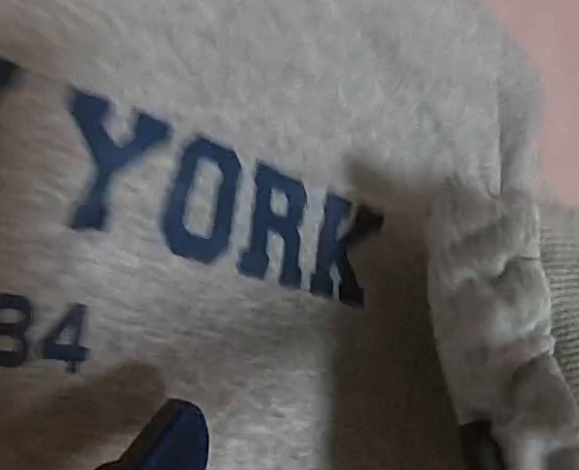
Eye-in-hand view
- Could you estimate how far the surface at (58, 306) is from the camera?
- Approximately 11.9 cm.
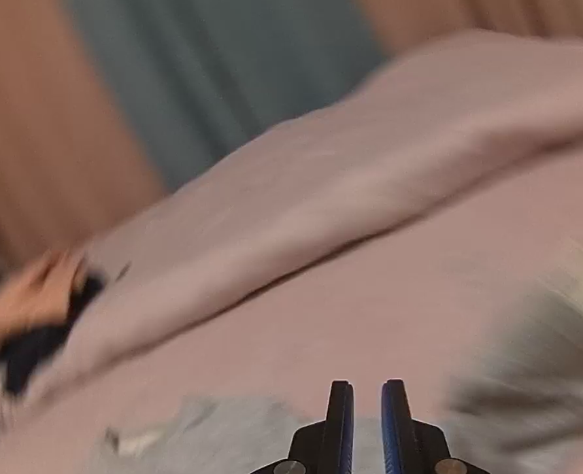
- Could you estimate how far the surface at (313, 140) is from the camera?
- Approximately 78.3 cm.
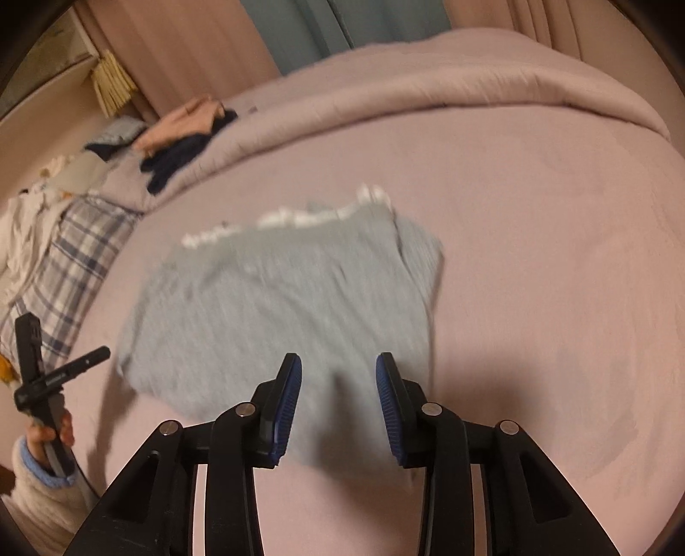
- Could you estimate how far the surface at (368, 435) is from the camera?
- Approximately 12.3 cm.
